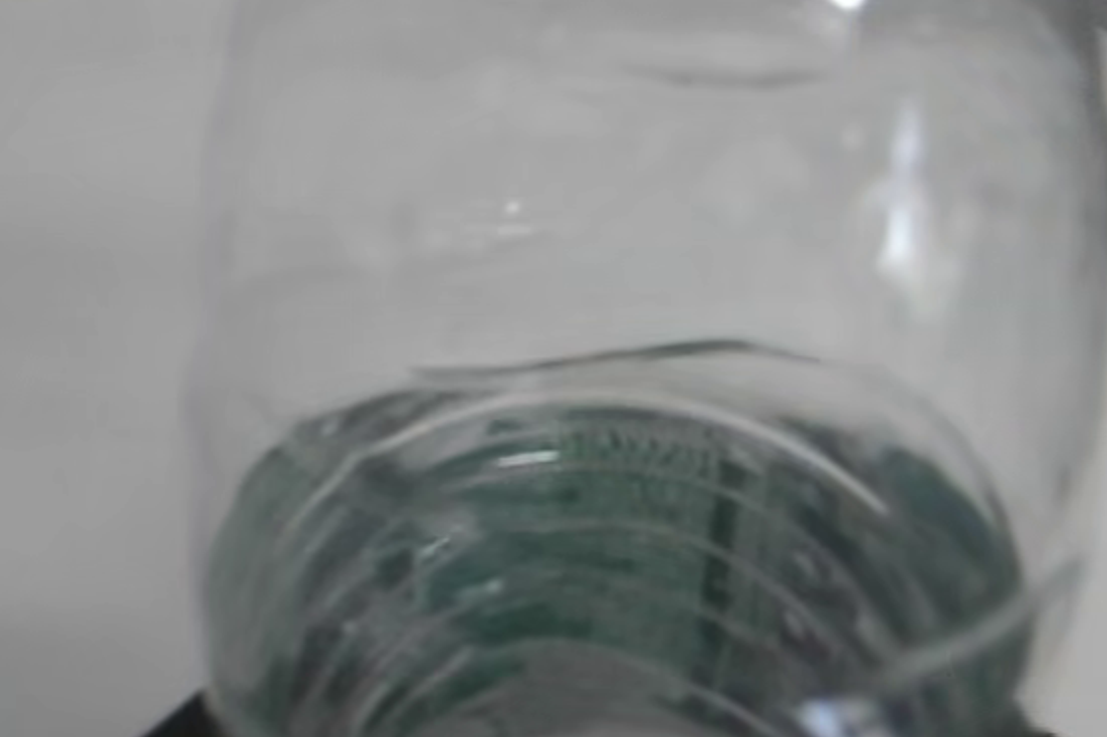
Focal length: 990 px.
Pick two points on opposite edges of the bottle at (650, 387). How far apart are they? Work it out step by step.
Real size ~ 23.8 cm
Endpoints: (191, 387), (1103, 387)
Apparent size = 1103 - 191 = 912 px
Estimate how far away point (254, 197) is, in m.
0.342
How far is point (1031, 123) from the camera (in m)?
0.401
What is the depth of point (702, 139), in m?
0.385
